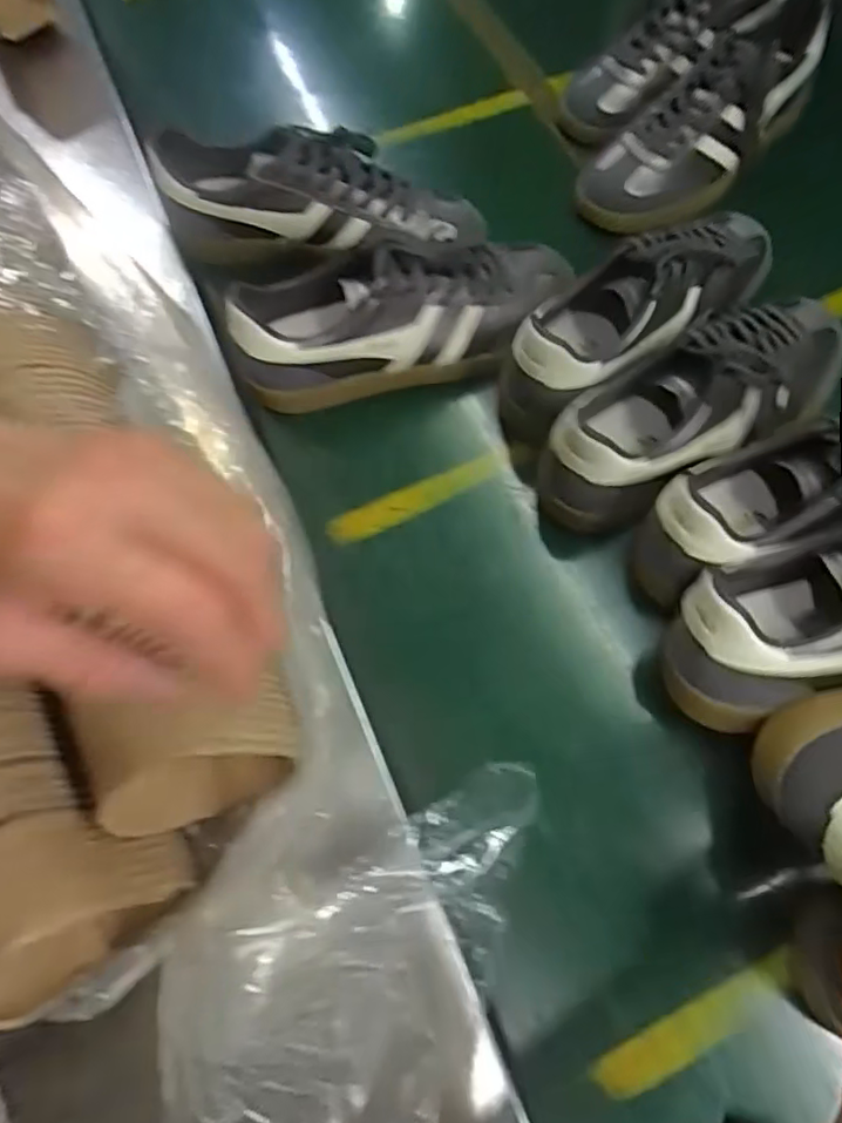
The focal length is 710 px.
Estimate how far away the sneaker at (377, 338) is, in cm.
52.5
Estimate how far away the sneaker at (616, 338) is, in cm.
51.9
